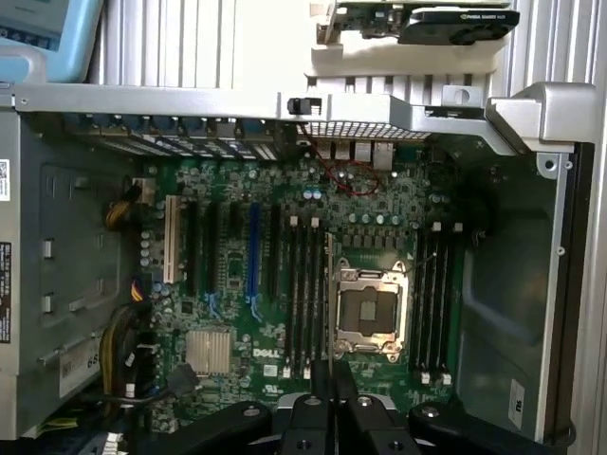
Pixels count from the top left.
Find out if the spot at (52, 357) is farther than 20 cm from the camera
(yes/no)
Yes.

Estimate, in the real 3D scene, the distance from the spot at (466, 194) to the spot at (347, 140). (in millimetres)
132 mm.

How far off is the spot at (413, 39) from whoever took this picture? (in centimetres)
33.3 cm.

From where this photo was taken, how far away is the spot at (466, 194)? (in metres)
0.366 m.

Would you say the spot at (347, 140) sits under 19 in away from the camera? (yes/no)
Yes.

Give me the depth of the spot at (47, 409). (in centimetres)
26.6 cm.

